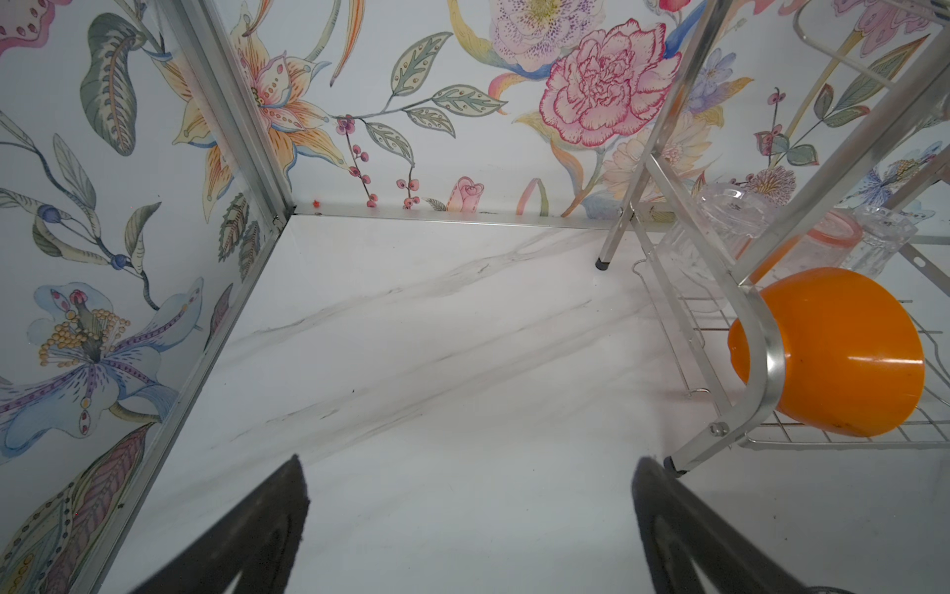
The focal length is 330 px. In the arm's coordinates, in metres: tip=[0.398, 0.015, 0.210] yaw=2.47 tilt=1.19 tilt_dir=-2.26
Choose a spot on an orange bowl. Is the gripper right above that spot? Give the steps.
Orange bowl: at (842, 354)
Where the gripper would land: (454, 556)
Gap right in the image: about 0.250 m
Gap up in the image: about 0.086 m
Image right, in the arm's axes = (cos(yaw), sin(yaw)) = (cos(2.47), sin(2.47)) = (-0.783, 0.622)
Image up, in the arm's axes = (-sin(yaw), cos(yaw)) = (-0.622, -0.783)
Move = gap right * image right + gap up * image up = 0.250 * (-0.783, 0.622) + 0.086 * (-0.622, -0.783) = (-0.249, 0.088) m
Target = tip + move = (0.398, 0.015) + (-0.249, 0.088) = (0.149, 0.103) m
Distance to move = sqrt((-0.249)^2 + 0.088^2) = 0.264 m
Lined up (within 0.02 m)? 0.264 >= 0.02, so no
